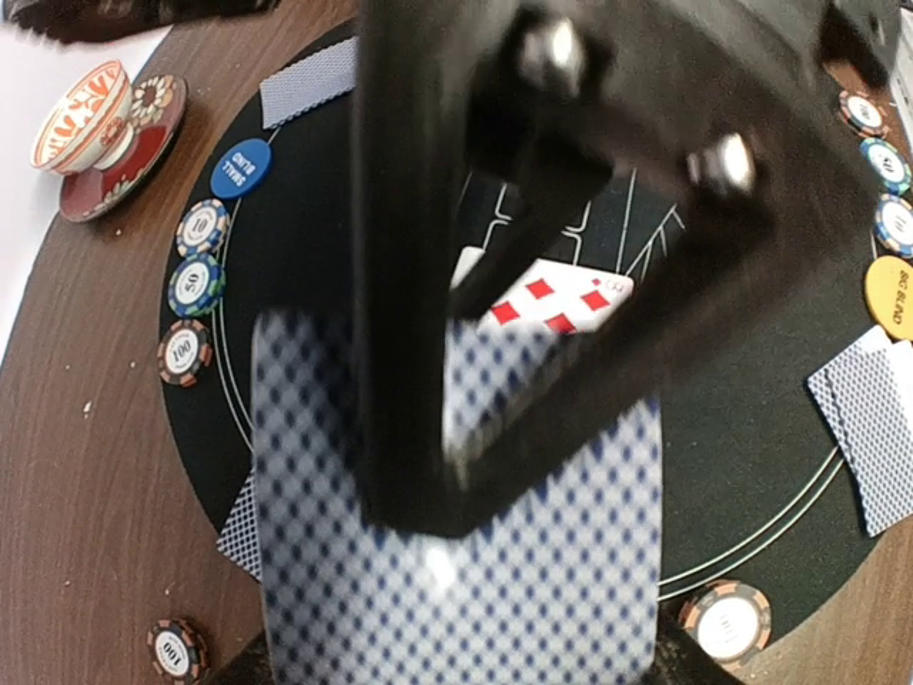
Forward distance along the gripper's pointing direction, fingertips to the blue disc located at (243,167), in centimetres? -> 24 centimetres
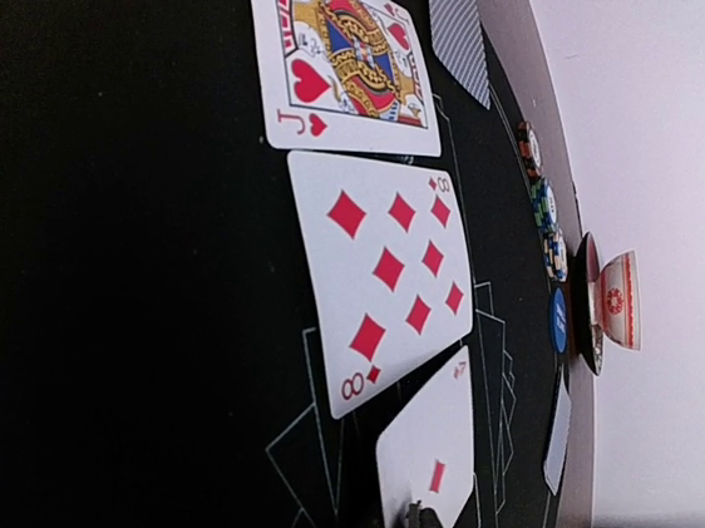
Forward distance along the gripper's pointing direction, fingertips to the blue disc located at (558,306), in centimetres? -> 21 centimetres
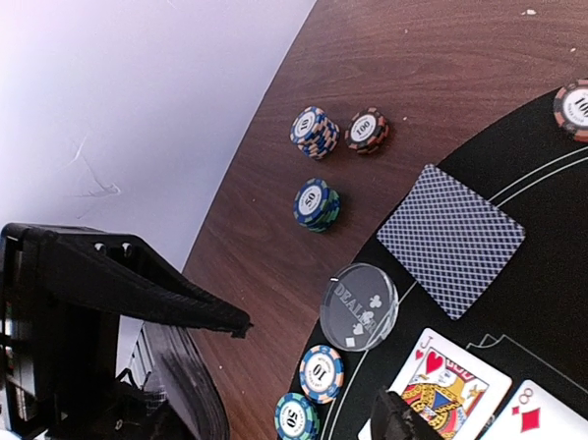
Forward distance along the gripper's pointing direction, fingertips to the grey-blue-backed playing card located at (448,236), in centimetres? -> 10 centimetres
